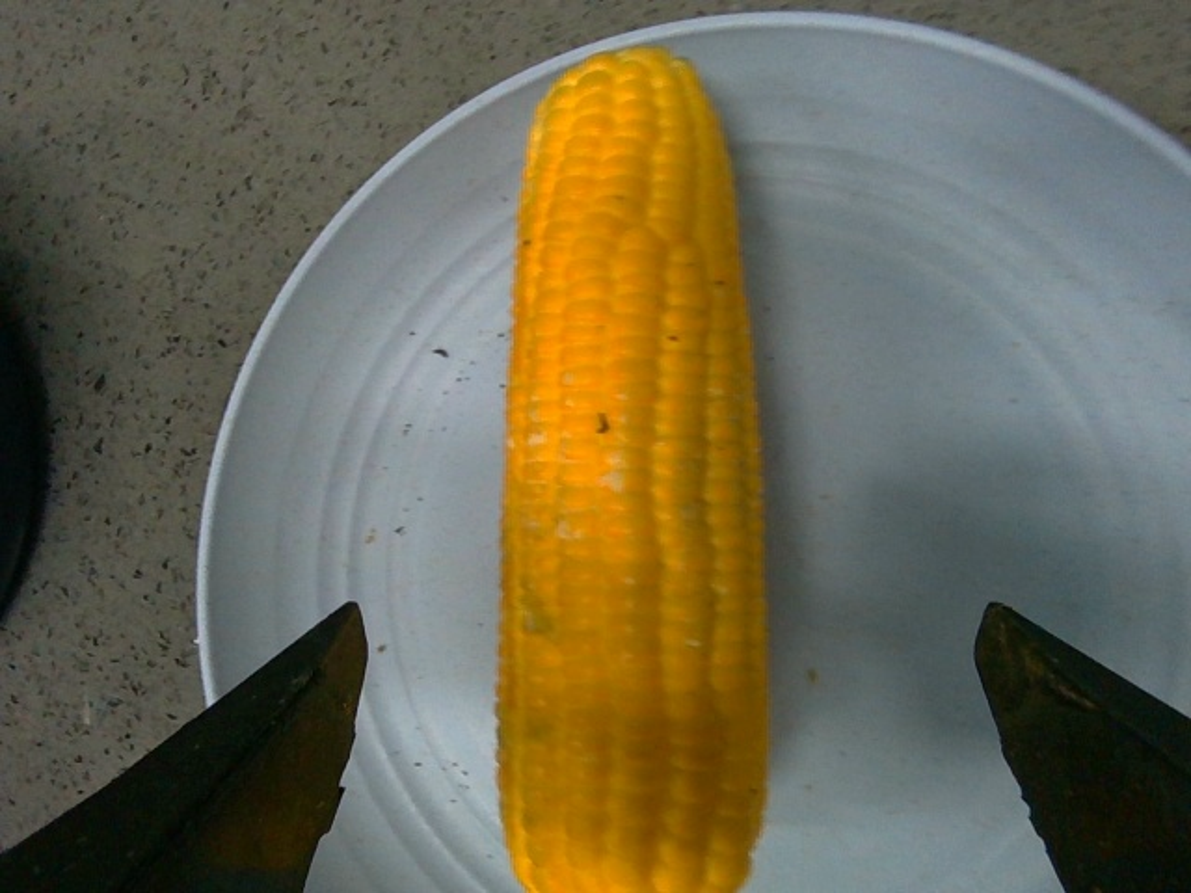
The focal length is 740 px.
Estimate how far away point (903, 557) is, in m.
0.154
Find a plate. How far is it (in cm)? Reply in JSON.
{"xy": [964, 227], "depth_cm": 15.0}
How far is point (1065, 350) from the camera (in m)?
0.148
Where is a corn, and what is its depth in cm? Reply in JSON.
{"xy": [629, 689], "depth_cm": 11.6}
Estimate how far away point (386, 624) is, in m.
0.175
